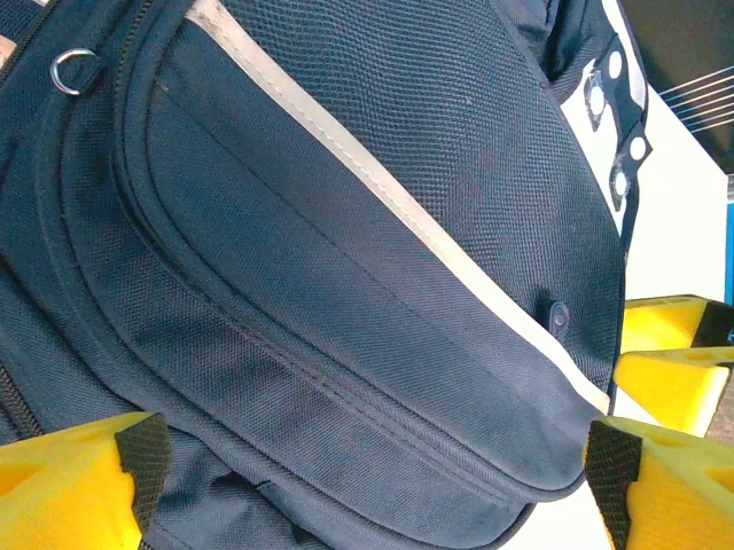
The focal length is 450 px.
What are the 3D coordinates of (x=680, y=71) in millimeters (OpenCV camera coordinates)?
(399, -258, 562)

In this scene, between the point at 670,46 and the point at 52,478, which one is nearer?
the point at 52,478

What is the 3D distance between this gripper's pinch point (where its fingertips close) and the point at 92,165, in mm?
106

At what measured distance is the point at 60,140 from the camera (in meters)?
0.124

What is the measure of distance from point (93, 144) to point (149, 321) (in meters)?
0.052

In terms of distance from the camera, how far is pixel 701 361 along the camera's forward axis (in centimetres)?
17.1

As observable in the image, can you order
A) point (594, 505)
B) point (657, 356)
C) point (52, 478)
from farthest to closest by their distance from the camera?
point (594, 505) → point (657, 356) → point (52, 478)

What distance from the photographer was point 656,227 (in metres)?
0.550

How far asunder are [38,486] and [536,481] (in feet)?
0.563

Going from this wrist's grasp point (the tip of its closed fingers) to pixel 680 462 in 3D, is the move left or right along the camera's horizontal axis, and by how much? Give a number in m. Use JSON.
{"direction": "right", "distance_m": 0.048}

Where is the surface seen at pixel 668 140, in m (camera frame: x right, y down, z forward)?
(0.403, -0.179, 0.591)

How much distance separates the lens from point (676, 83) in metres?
0.580

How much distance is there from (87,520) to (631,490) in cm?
9.1

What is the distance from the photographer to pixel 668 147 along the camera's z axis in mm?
587

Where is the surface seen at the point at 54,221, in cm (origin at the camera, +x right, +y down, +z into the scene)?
(-8.9, -1.5, 12.6)

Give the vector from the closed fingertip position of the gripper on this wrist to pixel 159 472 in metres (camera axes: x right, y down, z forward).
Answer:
(-0.044, 0.007, -0.001)

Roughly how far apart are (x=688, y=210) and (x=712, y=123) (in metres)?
0.140

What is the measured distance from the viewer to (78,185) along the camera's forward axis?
0.125 m

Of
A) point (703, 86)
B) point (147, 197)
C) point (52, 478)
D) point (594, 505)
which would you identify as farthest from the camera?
point (703, 86)

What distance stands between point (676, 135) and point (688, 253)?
0.536ft

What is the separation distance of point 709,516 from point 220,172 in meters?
0.120

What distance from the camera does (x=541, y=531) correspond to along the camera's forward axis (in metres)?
0.380

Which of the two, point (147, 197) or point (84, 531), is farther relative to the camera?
point (147, 197)

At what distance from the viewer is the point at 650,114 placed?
0.563 meters

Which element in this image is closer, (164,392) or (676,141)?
(164,392)

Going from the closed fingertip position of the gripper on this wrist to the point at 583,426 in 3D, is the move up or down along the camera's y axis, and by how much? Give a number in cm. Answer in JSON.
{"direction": "down", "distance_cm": 3.1}

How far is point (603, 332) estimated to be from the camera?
0.653ft
